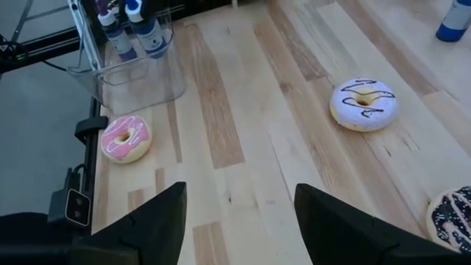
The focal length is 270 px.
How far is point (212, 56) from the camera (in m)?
0.514
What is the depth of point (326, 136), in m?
0.372
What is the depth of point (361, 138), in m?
0.361
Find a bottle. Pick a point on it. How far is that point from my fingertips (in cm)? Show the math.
Where the fingertips would meet: pixel (242, 194), depth ≈ 10.9 cm
Bottle: pixel (146, 29), depth ≈ 38.9 cm
Forward = object depth - fingertip depth = 38.9 - 10.9 = 28.0 cm
Right of the fingertips ≈ -11.3 cm
Down from the fingertips ≈ -19.5 cm
Total distance = √(forward² + right² + down²) = √(28.0² + (-11.3)² + (-19.5)²) = 35.9 cm
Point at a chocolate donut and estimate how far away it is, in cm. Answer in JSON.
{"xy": [451, 213], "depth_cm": 26.5}
